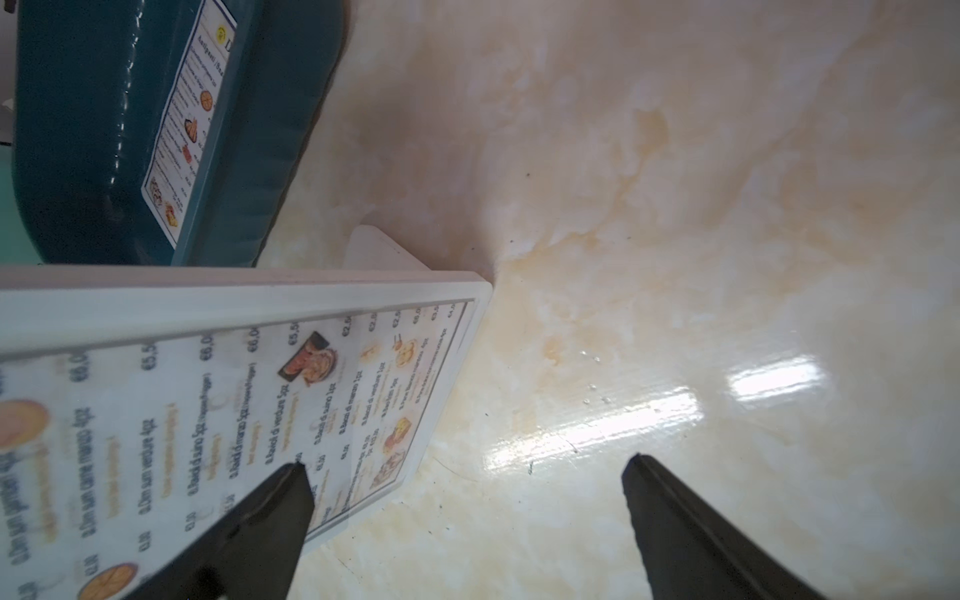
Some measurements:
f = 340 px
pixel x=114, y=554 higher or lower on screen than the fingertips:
Lower
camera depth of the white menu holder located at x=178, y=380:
10 centimetres
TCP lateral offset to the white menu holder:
9 centimetres left
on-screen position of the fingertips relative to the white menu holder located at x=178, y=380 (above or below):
Below
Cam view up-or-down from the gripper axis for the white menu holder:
Up
